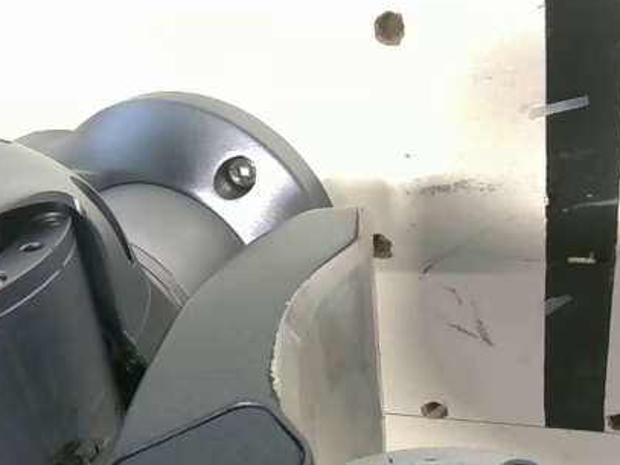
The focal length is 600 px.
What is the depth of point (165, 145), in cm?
18.3
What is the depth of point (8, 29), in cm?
19.3
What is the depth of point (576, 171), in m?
0.170
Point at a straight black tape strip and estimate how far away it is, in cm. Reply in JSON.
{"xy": [587, 194], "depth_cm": 17.2}
